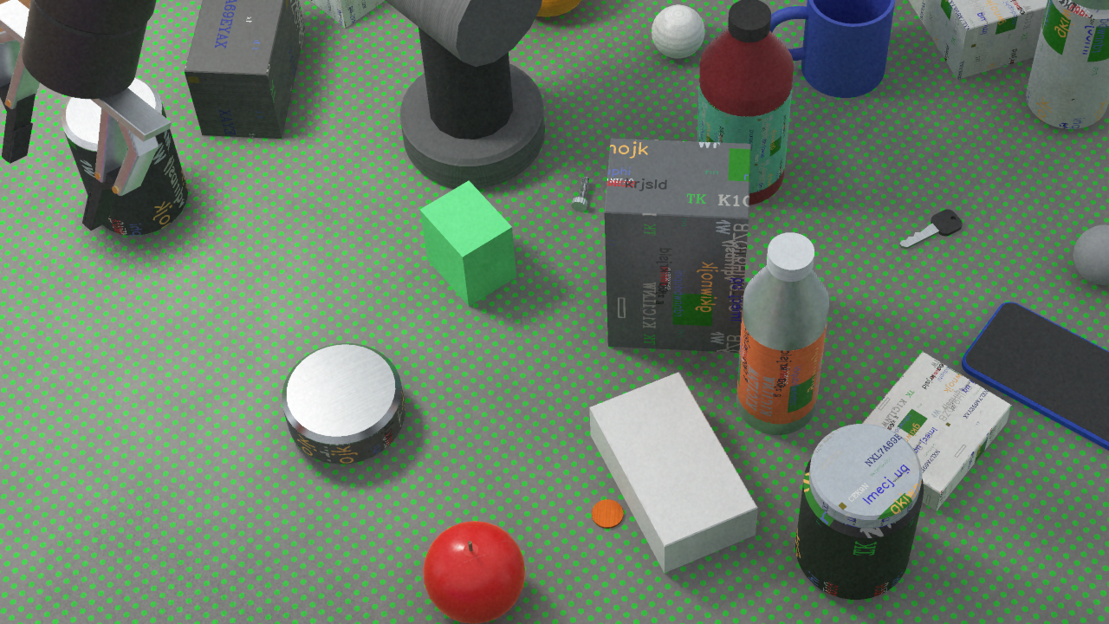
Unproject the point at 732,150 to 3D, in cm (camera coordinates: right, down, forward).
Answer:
(12.1, -11.0, 136.2)

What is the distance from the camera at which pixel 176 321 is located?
149.6 cm

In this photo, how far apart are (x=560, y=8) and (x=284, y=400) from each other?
42.3 centimetres

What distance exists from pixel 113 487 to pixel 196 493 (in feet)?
0.195

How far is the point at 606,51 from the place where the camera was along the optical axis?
1634 millimetres

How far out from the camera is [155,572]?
1377 mm

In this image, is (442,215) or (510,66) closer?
(442,215)

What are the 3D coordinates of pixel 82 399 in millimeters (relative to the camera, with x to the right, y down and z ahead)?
(-343, 64, 1460)

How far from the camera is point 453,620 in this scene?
4.421 ft

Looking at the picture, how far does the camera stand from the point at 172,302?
4.943ft

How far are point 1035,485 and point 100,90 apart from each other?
2.243ft

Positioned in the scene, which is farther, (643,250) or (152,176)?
(152,176)

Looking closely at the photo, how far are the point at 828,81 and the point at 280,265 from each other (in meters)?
0.454

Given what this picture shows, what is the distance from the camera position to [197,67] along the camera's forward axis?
153.7cm

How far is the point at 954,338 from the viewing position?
1462 millimetres

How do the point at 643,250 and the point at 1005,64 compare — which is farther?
the point at 1005,64

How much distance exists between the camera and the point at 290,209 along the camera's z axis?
1553mm

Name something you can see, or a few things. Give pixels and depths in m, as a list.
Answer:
- box (676, 243): 1.359 m
- block (469, 243): 1.450 m
